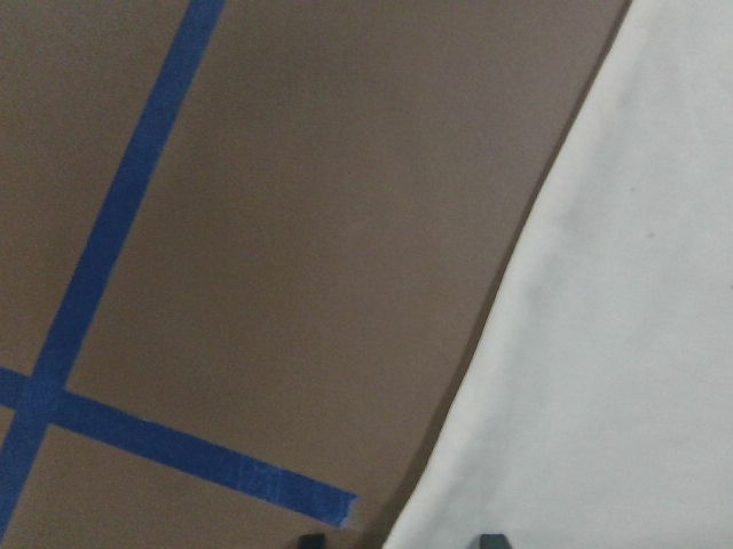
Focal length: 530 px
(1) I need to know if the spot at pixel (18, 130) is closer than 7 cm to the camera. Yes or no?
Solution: No.
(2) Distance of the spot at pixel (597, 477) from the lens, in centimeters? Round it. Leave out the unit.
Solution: 15
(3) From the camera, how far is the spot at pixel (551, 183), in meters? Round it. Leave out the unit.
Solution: 0.16
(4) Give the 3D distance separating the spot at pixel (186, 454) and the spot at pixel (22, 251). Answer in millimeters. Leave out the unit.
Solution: 76
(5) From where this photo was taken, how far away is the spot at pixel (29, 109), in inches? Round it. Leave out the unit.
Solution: 6
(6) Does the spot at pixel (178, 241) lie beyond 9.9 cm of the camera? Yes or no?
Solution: Yes.
